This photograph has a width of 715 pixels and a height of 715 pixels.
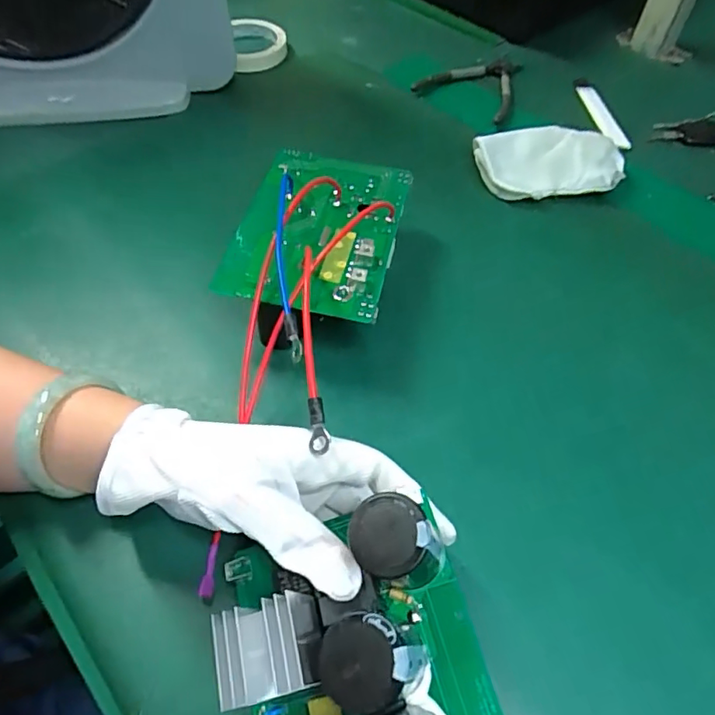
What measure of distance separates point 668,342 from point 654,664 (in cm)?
22.6

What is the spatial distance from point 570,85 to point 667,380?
0.400 metres

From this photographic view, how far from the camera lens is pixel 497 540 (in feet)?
1.039

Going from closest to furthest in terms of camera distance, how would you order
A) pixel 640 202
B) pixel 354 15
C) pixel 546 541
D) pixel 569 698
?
pixel 569 698 < pixel 546 541 < pixel 640 202 < pixel 354 15

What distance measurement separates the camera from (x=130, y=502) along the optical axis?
0.262m

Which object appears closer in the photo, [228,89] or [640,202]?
[640,202]

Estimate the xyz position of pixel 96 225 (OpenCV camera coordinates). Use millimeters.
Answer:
(-228, -115, 462)

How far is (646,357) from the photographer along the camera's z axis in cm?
39.1

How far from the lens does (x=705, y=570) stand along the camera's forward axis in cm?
30.5

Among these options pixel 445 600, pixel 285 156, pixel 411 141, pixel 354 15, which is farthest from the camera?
pixel 354 15

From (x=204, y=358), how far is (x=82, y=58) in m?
0.336

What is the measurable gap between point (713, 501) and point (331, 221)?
0.311 metres

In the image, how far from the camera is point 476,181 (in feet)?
1.659

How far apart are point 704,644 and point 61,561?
0.355 m

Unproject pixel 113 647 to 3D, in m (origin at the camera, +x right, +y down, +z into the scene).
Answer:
(-0.128, 0.152, 0.278)

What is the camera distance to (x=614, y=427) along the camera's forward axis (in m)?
0.359

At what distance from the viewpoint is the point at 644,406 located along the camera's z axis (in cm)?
36.6

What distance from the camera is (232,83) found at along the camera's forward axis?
587mm

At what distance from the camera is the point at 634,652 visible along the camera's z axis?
0.285m

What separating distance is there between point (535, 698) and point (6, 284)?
480mm

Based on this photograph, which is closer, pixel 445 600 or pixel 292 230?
pixel 445 600

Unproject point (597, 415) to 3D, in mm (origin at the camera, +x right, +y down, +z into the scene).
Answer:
(165, 40, 364)

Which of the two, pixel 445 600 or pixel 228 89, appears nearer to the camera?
pixel 445 600
